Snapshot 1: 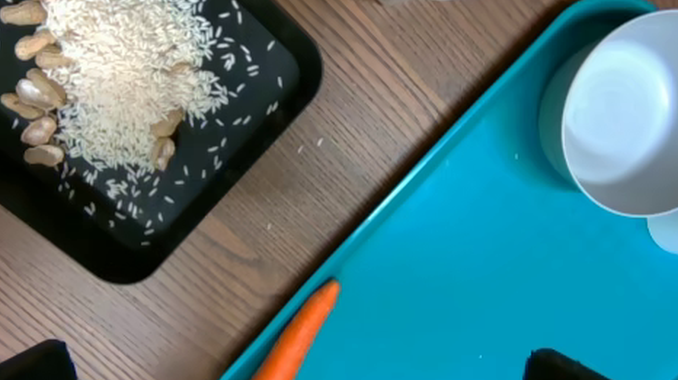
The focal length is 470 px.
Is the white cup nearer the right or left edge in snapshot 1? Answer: right
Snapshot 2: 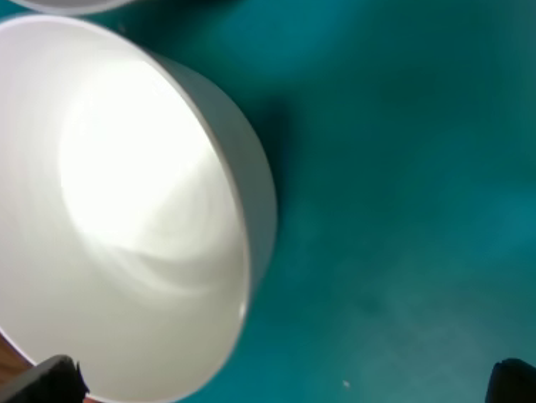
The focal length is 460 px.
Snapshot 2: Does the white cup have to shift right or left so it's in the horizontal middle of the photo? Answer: right
